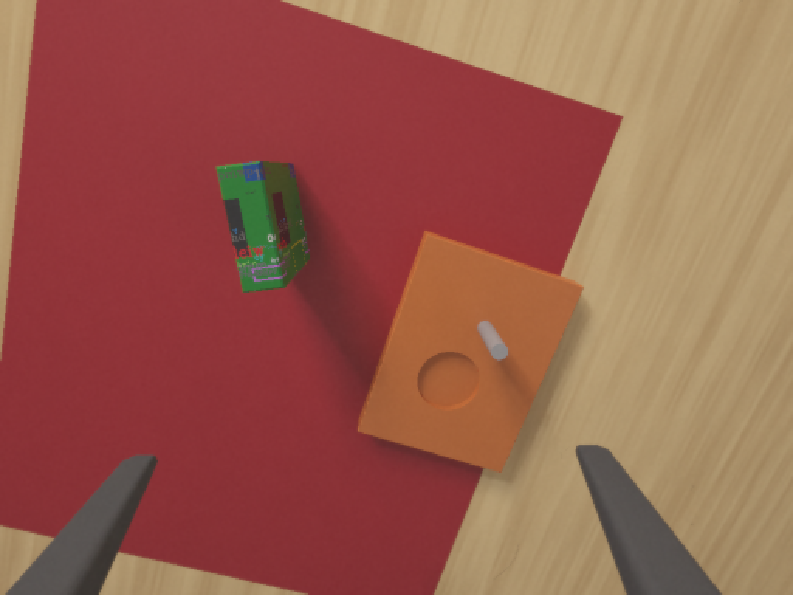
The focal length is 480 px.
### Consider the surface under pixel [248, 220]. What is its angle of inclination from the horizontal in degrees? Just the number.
0

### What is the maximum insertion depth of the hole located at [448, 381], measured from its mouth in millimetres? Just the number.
4

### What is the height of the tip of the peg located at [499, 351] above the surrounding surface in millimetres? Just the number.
30

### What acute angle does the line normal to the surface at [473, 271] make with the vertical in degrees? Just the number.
0

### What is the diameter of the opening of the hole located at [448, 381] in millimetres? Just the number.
30

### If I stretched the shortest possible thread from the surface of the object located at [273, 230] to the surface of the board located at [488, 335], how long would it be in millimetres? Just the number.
47

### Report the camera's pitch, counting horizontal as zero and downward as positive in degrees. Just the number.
75

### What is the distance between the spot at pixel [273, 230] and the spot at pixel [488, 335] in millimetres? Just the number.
100

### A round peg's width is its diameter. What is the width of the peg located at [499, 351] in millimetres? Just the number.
7

